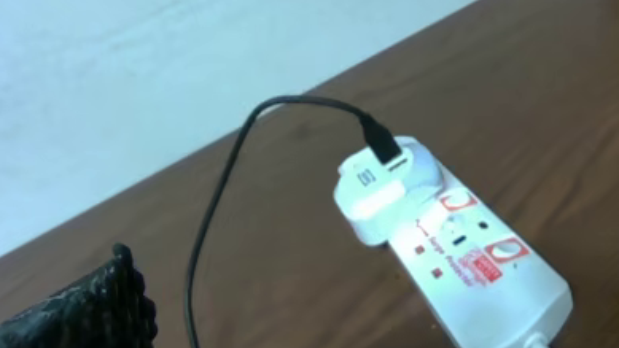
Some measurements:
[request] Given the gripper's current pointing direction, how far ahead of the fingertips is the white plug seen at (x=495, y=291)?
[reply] 13.3 centimetres
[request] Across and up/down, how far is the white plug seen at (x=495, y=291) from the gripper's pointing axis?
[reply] 5.6 centimetres to the right, then 12.9 centimetres down
